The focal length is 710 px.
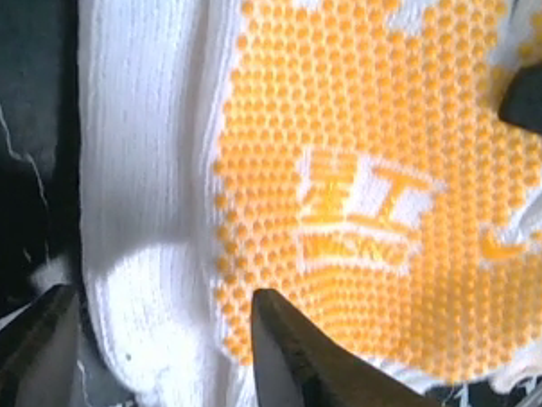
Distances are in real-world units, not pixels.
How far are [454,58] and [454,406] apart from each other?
189 millimetres

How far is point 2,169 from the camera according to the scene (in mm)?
135

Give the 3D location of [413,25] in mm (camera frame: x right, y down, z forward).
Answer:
(33, -41, 171)

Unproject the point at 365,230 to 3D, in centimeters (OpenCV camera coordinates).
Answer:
(2.4, 0.7, 18.6)

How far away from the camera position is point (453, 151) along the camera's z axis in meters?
0.181

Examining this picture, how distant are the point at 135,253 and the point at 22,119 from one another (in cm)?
3.9

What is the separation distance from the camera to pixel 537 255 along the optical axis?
19.1cm

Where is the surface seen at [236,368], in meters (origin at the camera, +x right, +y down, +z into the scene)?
(-0.009, 0.042, 0.180)

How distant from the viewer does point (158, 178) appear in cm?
15.2

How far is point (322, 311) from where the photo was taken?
0.601 feet

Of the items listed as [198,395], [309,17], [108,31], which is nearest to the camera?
[108,31]

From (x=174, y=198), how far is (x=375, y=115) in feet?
0.178

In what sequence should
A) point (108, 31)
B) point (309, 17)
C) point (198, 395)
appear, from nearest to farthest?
1. point (108, 31)
2. point (309, 17)
3. point (198, 395)

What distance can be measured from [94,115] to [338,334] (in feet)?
0.294

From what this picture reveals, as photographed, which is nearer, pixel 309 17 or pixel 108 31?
pixel 108 31

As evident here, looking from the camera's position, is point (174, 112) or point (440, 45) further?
point (440, 45)

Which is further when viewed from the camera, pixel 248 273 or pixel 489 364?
pixel 489 364

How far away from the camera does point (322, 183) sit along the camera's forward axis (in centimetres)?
17.6

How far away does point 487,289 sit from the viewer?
19.4 cm

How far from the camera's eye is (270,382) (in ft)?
0.410

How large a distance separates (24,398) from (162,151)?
0.234 ft

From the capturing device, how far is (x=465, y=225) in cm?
18.9

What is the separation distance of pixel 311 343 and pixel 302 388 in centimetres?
1.6
